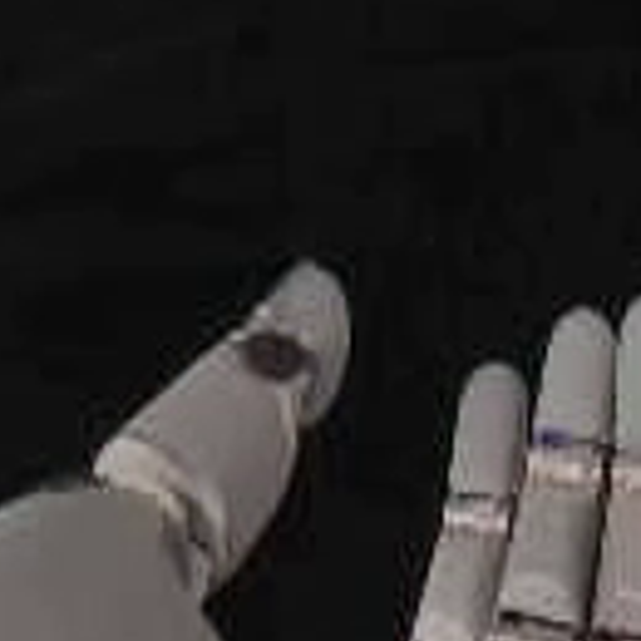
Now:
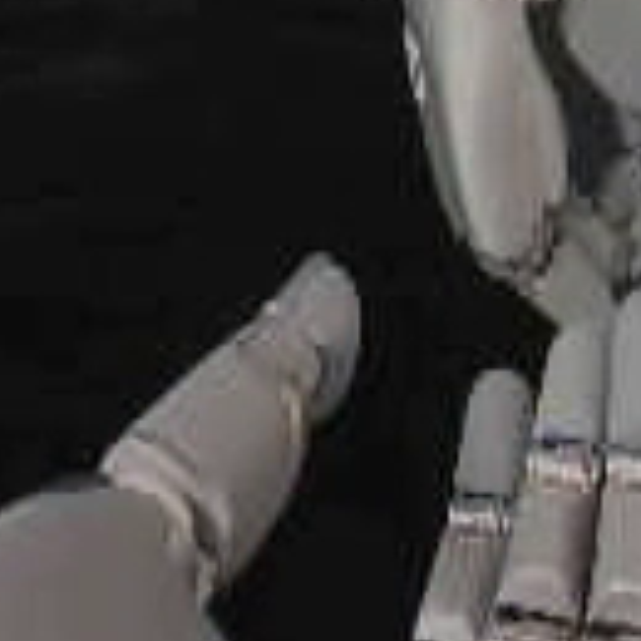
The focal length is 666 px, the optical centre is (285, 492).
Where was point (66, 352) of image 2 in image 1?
[145, 198]
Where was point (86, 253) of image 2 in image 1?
[150, 94]
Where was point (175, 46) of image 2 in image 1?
out of view
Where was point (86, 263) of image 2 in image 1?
[152, 104]
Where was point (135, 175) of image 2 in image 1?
[189, 3]
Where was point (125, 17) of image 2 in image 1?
out of view
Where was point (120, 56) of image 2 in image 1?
out of view
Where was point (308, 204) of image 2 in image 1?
out of view
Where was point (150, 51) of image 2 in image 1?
out of view
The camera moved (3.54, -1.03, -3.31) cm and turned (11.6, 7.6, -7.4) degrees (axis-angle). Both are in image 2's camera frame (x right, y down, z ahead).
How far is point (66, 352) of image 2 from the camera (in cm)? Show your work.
Match in image 1: (145, 198)
Lens distortion: too large to triangulate
Estimated depth ≈ 81.2 cm
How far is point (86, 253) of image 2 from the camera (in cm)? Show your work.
Match in image 1: (150, 94)
Lens distortion: too large to triangulate
Estimated depth ≈ 87.8 cm
